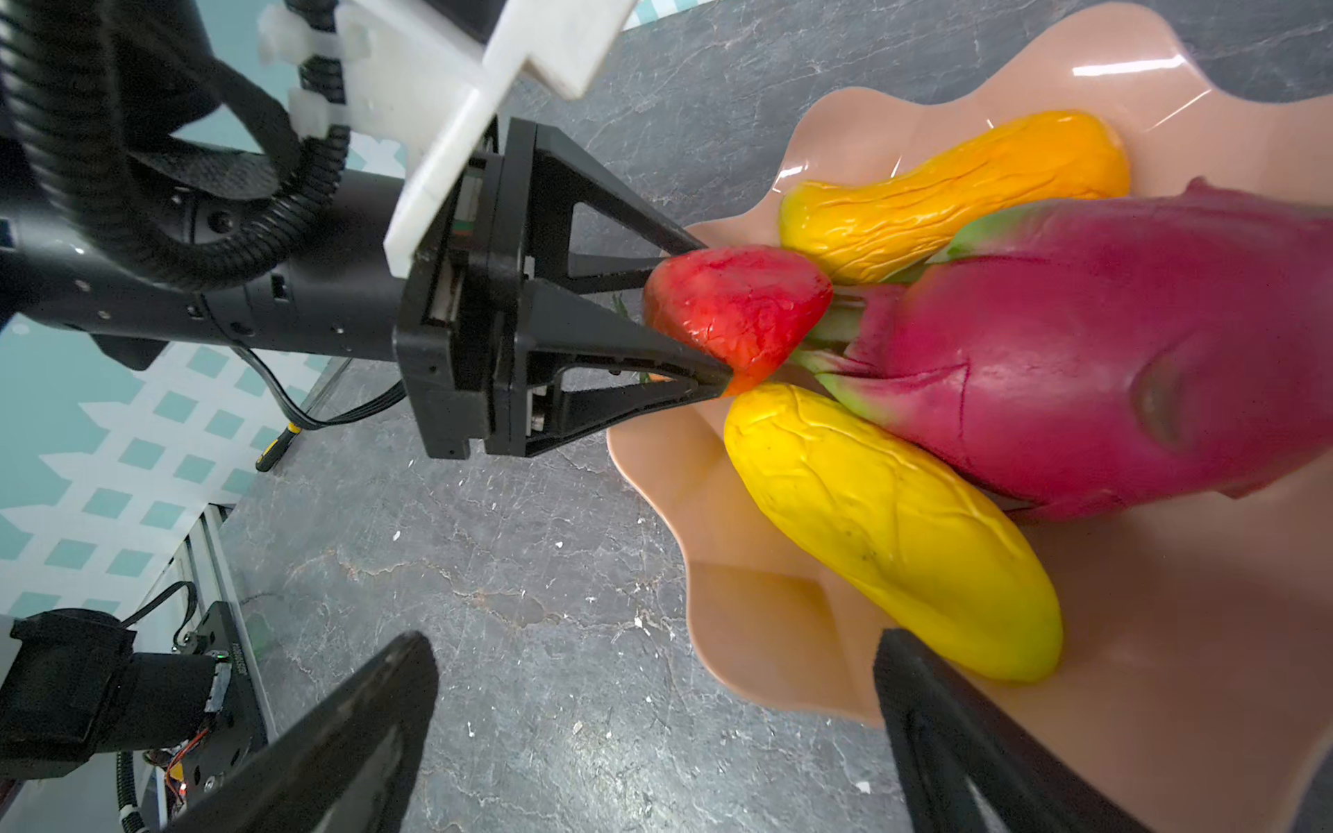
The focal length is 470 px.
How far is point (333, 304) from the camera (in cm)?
14.2
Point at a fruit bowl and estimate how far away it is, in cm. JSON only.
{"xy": [1182, 707], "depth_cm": 10.2}
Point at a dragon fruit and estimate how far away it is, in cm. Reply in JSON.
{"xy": [1099, 354], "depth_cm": 11.2}
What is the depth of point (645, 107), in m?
0.46
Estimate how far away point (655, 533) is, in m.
0.25
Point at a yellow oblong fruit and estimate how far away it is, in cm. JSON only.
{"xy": [854, 493], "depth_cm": 14.2}
